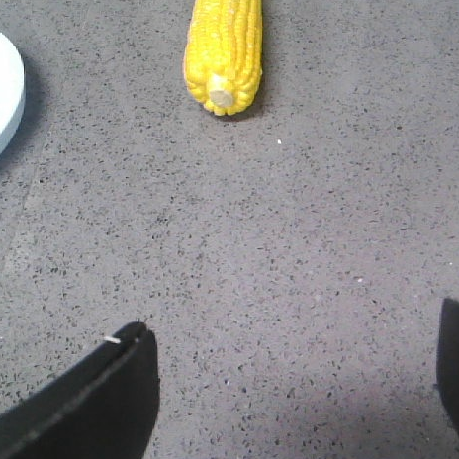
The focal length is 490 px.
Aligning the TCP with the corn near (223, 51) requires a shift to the left.
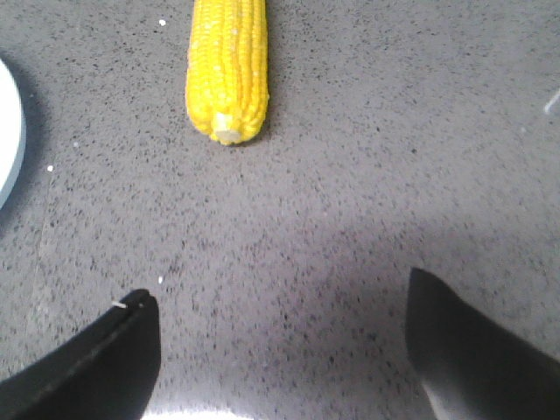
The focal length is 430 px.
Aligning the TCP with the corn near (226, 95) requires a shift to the left.
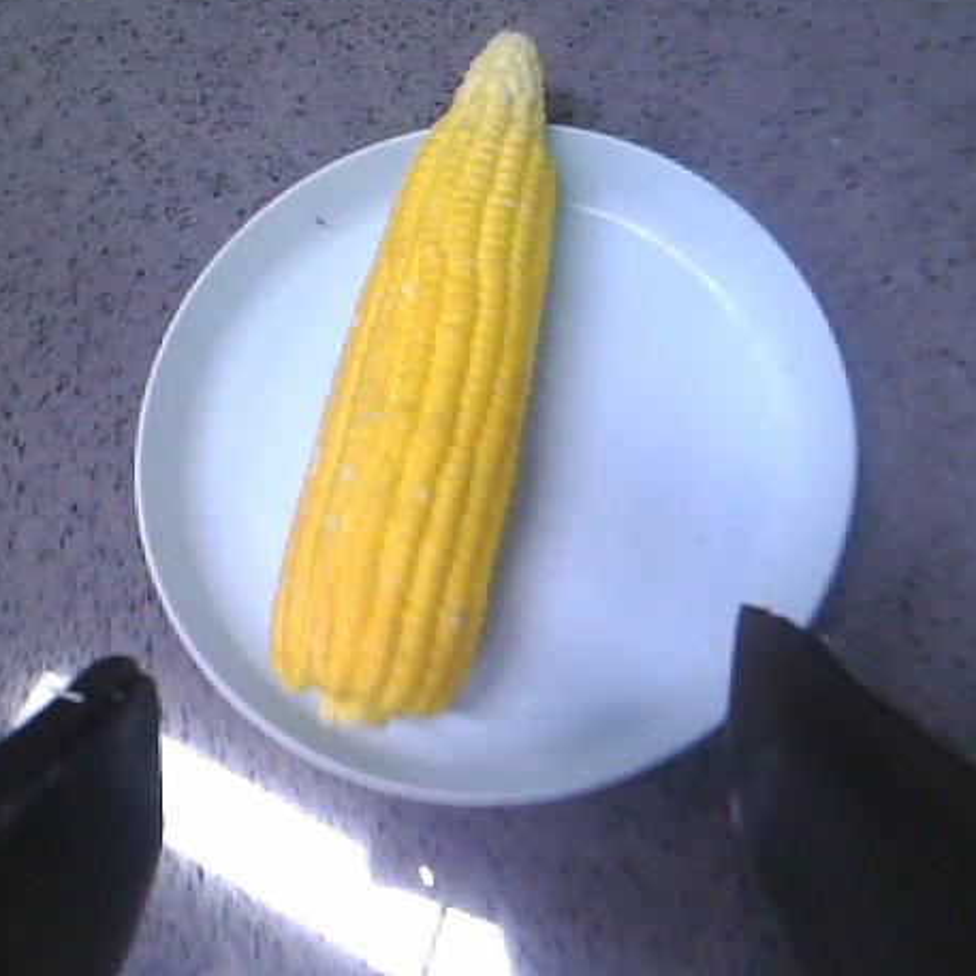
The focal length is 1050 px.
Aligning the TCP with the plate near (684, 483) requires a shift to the right.
